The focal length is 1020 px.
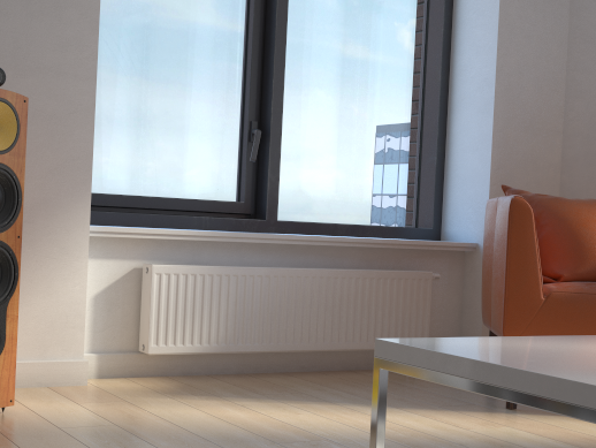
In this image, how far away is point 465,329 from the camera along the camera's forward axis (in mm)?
4928

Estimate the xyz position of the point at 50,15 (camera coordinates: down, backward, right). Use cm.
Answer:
(-76, -373, -91)

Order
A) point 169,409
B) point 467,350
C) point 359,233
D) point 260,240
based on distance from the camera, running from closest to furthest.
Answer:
point 467,350, point 169,409, point 260,240, point 359,233

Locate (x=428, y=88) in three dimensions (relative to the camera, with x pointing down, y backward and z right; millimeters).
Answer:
(-684, -5172, 658)

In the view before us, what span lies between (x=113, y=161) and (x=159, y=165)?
0.70 ft

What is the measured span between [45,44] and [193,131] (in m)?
0.97

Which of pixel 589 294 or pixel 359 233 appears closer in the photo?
pixel 589 294

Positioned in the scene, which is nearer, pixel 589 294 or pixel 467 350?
pixel 467 350

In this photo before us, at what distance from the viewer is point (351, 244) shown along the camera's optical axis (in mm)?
4524

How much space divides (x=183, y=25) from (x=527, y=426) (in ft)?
7.46

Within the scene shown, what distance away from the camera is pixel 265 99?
4.66 metres

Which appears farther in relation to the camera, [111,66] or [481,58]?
[481,58]

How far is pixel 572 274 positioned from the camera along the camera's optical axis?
401 centimetres

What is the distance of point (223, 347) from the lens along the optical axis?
418cm

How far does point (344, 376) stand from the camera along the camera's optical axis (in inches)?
174

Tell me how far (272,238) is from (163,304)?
0.57 metres

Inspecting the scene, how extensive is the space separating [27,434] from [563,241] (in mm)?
2245

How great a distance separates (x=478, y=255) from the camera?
16.0ft

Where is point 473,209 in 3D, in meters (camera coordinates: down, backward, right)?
(-0.07, -4.92, 0.84)

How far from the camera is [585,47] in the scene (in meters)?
5.04

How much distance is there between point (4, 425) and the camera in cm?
303

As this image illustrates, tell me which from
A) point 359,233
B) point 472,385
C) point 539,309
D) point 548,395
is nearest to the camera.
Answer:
point 548,395

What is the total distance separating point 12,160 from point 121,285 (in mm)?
1005
